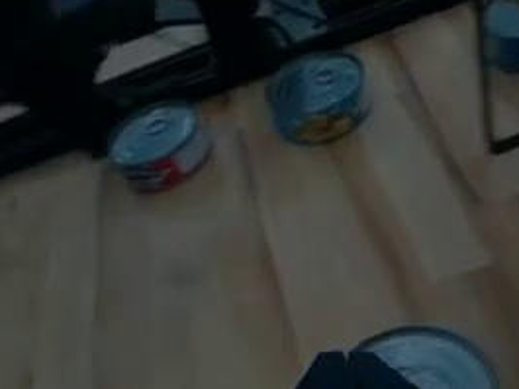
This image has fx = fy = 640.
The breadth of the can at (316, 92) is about 79 millimeters.
